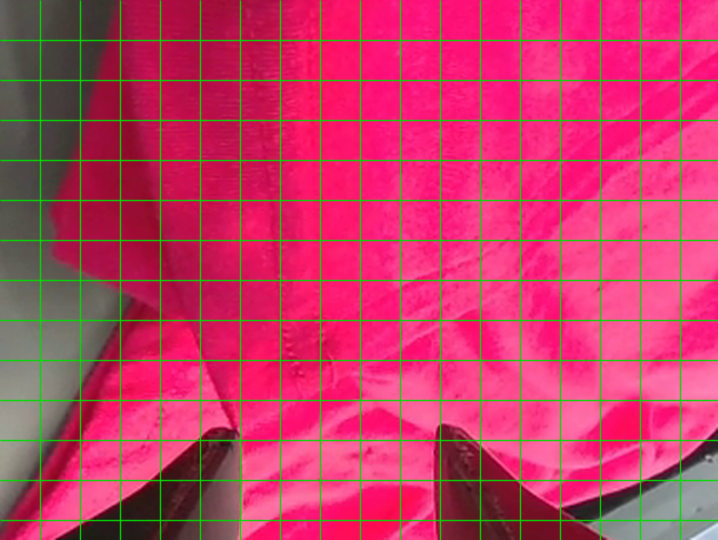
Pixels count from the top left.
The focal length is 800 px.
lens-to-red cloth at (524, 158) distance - 0.158 m
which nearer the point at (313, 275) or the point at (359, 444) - the point at (313, 275)
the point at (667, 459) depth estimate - 0.308 m
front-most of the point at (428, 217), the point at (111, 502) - the point at (428, 217)
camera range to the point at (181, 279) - 0.119 m
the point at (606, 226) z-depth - 0.208 m
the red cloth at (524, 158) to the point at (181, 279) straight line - 0.074 m
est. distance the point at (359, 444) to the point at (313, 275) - 0.098 m
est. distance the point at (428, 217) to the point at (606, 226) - 0.083 m
